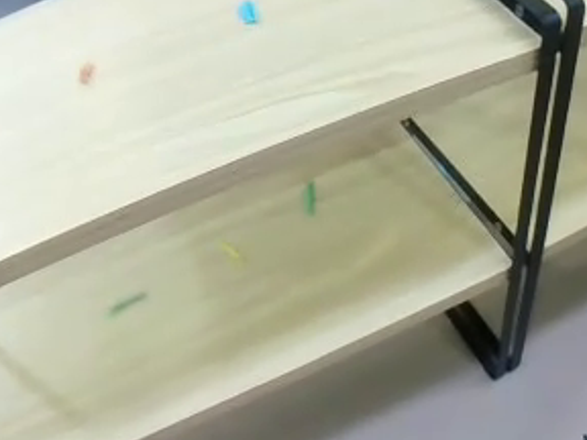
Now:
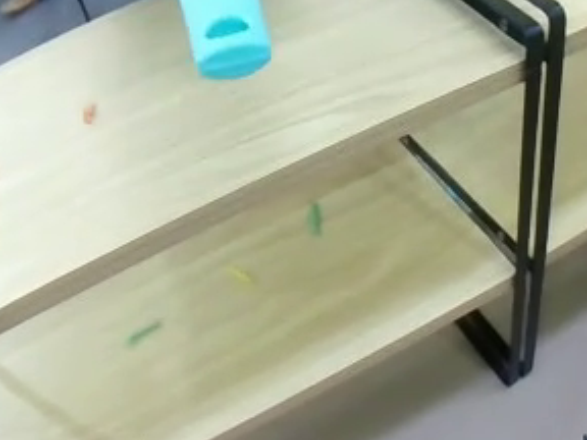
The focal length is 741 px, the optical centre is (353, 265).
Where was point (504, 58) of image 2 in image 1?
[518, 44]
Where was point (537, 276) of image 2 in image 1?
[533, 270]
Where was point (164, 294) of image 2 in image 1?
[150, 265]
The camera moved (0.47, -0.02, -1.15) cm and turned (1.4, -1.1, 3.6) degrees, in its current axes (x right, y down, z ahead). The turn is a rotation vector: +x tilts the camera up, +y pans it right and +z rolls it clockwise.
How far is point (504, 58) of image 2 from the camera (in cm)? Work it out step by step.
In image 1: (518, 44)
Lens distortion: too large to triangulate
Depth by eye ≈ 35.0 cm
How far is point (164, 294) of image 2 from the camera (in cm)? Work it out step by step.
In image 1: (150, 265)
Lens distortion: small
With the camera's turn undone = (150, 265) rotated by (-1.4, 1.1, -3.6) degrees = (166, 295)
Shift in x = 166 − 164 = 2 px, too small to triangulate
Depth by eye ≈ 52.0 cm
